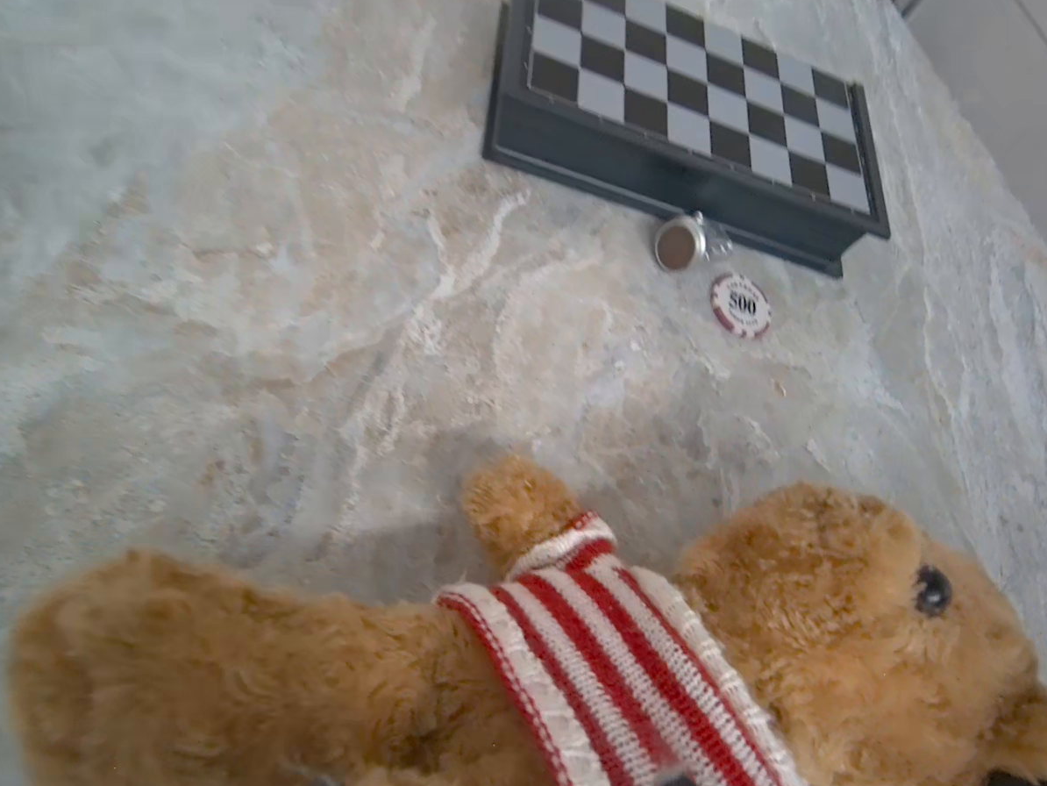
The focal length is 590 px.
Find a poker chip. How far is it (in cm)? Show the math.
Position in the image: (735, 293)
Edge pixels: (714, 279), (766, 331)
Size in pixels = √((766 - 714)² + (331 - 279)²) = 74 px
Real size ≈ 4.2 cm
Distance from the camera = focal length × real size / size in pixels = 590 × 4.2 / 74 = 33.5 cm
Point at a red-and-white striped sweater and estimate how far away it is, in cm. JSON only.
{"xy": [636, 703], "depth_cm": 16.2}
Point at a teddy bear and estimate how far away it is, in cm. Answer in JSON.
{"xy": [852, 688], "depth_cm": 18.2}
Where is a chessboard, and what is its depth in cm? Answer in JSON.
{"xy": [647, 107], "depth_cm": 33.2}
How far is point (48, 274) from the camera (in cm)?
24.4
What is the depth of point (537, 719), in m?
0.152
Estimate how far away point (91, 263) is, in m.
0.250
